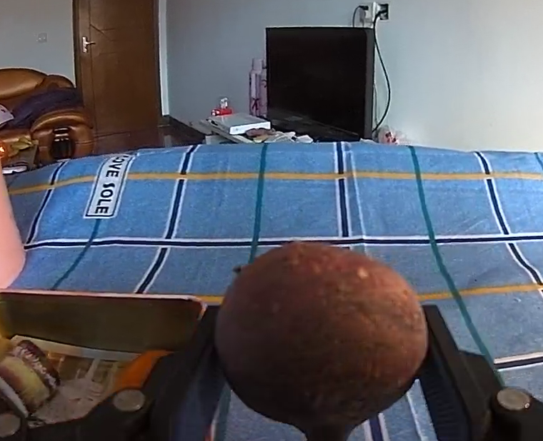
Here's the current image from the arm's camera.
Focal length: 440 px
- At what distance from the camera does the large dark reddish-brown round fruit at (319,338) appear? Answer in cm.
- 8.4 cm
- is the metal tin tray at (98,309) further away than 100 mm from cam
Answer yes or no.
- yes
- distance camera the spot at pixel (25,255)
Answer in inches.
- 14.5 in
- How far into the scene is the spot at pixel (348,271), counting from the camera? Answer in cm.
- 9.2 cm
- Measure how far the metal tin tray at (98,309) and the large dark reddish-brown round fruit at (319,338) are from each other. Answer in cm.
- 19.3 cm
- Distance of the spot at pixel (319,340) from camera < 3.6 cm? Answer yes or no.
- no
